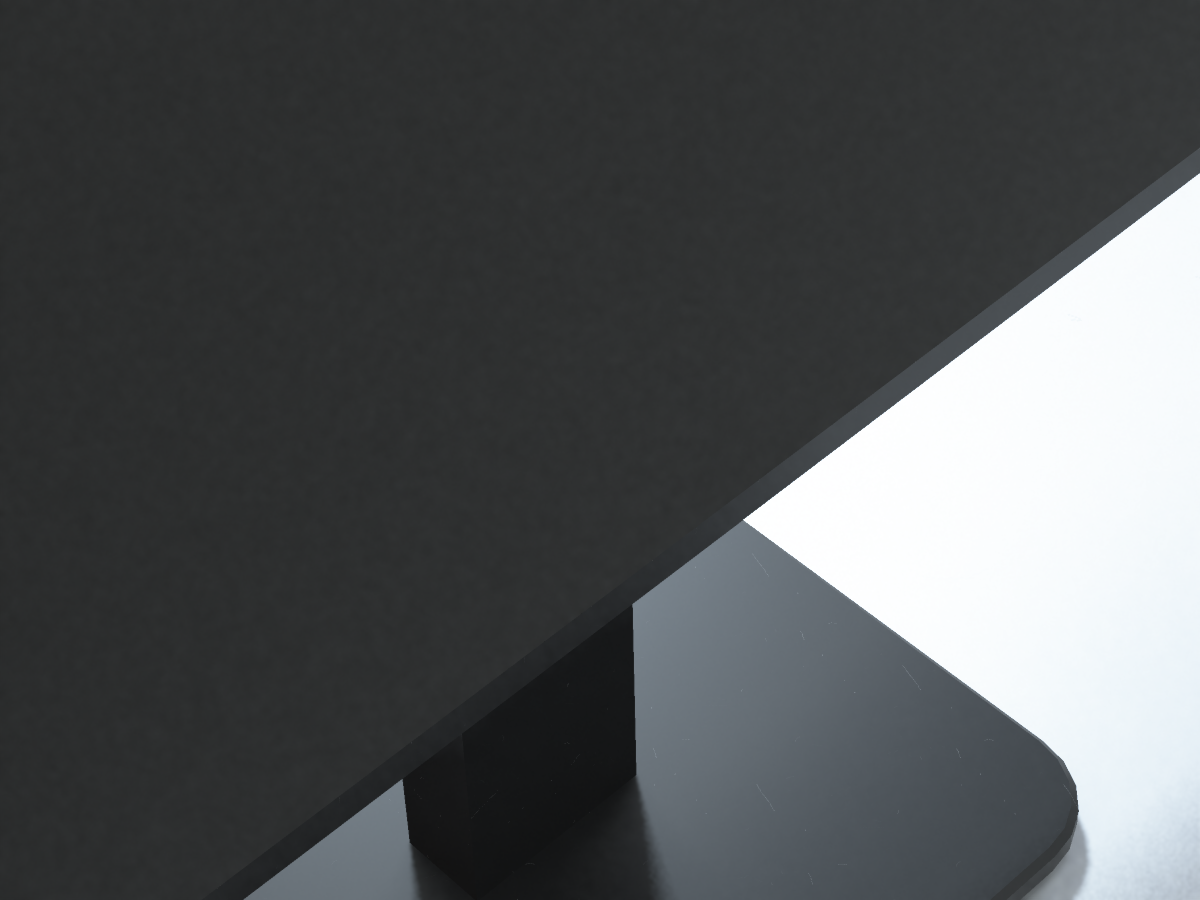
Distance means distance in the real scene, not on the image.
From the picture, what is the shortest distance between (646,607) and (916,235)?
15.3cm

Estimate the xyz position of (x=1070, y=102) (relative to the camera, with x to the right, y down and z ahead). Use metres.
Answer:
(0.112, -0.083, 0.748)

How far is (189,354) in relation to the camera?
558mm

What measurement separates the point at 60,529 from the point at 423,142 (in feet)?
0.317

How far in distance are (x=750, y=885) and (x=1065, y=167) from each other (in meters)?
0.192

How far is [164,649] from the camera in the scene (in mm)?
601

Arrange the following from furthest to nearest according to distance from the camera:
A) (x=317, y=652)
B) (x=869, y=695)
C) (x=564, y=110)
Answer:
1. (x=869, y=695)
2. (x=317, y=652)
3. (x=564, y=110)

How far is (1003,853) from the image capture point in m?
0.777

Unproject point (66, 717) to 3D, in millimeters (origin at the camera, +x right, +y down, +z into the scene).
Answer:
(-101, 50, 590)

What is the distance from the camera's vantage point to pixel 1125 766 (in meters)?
0.807

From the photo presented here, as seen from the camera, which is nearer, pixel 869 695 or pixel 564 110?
pixel 564 110

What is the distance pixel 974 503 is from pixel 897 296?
0.146 meters

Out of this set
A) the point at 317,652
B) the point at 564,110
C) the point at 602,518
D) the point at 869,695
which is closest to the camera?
the point at 564,110

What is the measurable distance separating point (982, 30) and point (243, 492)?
213 mm

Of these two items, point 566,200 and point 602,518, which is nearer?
point 566,200

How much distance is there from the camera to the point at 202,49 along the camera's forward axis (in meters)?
0.518

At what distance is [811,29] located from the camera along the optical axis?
0.648 meters

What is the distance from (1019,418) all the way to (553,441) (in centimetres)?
26.3

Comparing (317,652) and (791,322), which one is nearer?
(317,652)

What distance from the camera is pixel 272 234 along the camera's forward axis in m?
0.557

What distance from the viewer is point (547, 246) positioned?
0.621 m

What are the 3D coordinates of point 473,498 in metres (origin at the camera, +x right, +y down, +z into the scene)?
(-0.026, 0.010, 0.652)

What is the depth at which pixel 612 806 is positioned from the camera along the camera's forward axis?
789mm
